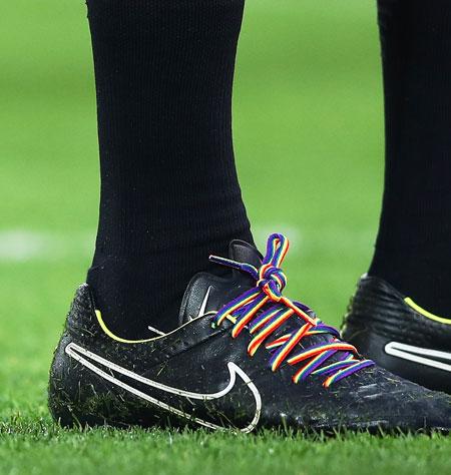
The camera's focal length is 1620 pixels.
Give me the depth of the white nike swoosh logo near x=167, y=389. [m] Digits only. 1.053
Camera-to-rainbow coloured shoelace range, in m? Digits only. 1.058
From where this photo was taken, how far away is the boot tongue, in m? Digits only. 1.065
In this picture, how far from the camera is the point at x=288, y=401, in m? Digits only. 1.033
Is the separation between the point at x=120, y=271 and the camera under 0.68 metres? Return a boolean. False
